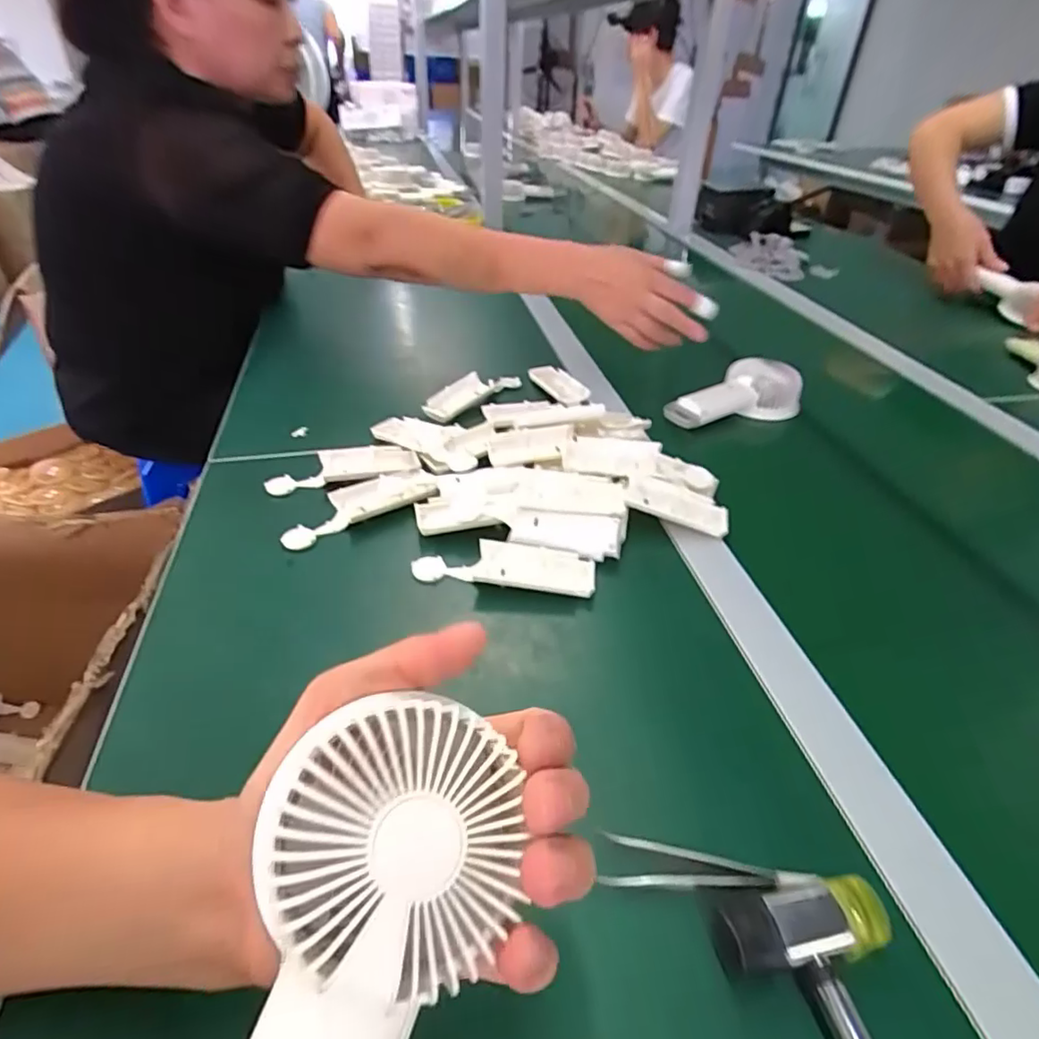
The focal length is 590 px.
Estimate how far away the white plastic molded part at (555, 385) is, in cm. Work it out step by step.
Edge pixels: (535, 367), (584, 403)
True span parallel to the image plane ≈ 7.1 cm
Apparent span = √((584 - 535)² + (403 - 367)²) = 61 px
Depth = focal length × true span / apparent span = 590 × 7.1 / 61 = 68.7 cm
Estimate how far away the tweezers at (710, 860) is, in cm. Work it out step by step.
Edge pixels: (608, 840), (822, 878)
True span parallel to the image plane ≈ 10.4 cm
Apparent span = √((822 - 608)² + (878 - 840)²) = 217 px
Depth = focal length × true span / apparent span = 590 × 10.4 / 217 = 28.3 cm
